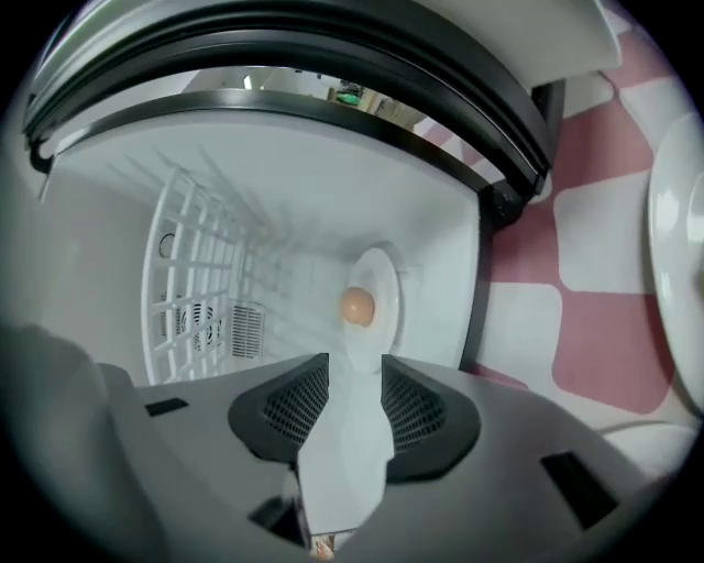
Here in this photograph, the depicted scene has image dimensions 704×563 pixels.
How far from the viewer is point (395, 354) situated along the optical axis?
153 millimetres

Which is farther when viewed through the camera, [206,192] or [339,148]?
[206,192]

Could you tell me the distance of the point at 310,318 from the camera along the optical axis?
279mm

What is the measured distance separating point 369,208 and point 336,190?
0.034m

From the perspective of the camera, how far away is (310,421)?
0.279ft

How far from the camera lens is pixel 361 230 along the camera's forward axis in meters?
0.192

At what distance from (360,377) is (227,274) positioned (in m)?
0.243

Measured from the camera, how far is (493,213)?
0.103m

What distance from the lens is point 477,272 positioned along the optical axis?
9.7 cm

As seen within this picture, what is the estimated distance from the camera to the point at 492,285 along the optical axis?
0.398 feet

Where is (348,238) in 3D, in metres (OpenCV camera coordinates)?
(-0.005, -0.058, 0.224)

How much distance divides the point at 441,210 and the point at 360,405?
0.249 m

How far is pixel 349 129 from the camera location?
0.070 m

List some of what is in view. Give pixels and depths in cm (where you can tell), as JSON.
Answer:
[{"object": "wire shelf", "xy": [198, 254]}, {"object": "white plate", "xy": [381, 268], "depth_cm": 18.9}]

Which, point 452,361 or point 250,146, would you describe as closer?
point 250,146

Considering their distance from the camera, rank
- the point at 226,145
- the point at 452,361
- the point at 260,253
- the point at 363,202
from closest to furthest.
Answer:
the point at 226,145 < the point at 452,361 < the point at 363,202 < the point at 260,253

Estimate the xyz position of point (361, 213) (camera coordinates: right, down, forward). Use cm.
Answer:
(0.9, -6.3, 15.1)

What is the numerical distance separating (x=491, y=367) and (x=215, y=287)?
1.013ft
